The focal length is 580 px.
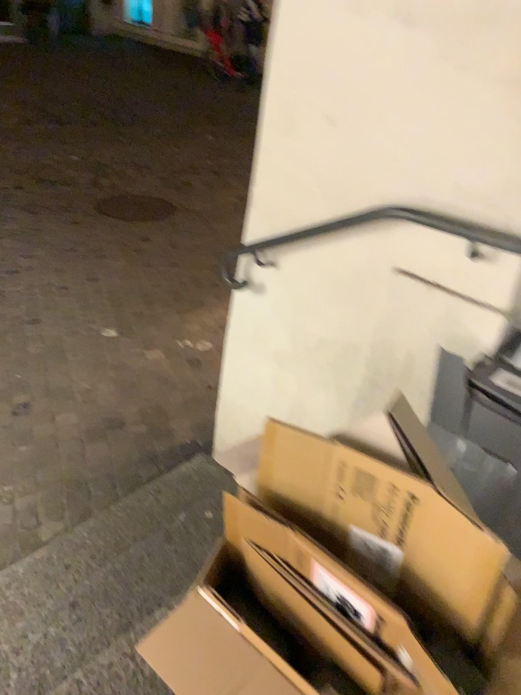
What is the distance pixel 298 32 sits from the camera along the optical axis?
1526mm

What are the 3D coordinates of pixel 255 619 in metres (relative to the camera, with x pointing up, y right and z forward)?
(-0.50, -0.01, 1.03)

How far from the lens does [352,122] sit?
1521 millimetres

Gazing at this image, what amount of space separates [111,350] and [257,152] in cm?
181

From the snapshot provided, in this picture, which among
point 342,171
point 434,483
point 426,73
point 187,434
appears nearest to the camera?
point 434,483

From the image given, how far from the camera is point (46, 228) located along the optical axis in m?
4.88

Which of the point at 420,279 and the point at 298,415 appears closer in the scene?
the point at 420,279

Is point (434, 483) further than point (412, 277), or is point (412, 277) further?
point (412, 277)

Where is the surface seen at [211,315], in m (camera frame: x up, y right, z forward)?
(0.16, -0.30, 3.63)

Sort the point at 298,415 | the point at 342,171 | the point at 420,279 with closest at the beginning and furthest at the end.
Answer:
1. the point at 420,279
2. the point at 342,171
3. the point at 298,415

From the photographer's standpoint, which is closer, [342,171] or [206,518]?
[342,171]

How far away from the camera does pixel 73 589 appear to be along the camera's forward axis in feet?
5.60

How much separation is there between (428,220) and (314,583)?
914 mm

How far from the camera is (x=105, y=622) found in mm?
1533

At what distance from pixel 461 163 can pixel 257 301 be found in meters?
0.82

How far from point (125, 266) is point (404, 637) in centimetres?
383

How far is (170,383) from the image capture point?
3.01m

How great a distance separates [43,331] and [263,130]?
84.8 inches

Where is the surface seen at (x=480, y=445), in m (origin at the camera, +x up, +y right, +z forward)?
(-0.23, 0.49, 1.28)

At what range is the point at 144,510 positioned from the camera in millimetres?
2117

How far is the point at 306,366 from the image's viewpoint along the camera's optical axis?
1875 mm

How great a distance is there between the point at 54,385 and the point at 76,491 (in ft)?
2.59

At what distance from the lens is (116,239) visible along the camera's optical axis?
4.84 m
